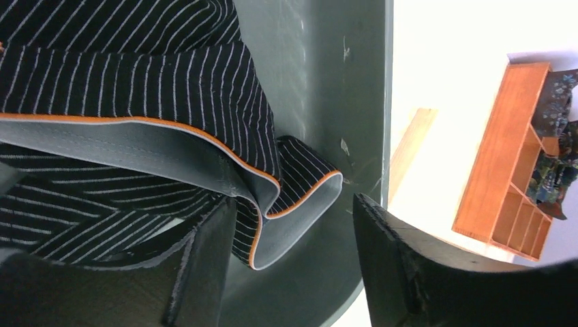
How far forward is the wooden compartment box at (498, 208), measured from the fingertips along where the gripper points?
12.4 cm
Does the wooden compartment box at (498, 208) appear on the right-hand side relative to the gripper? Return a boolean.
True
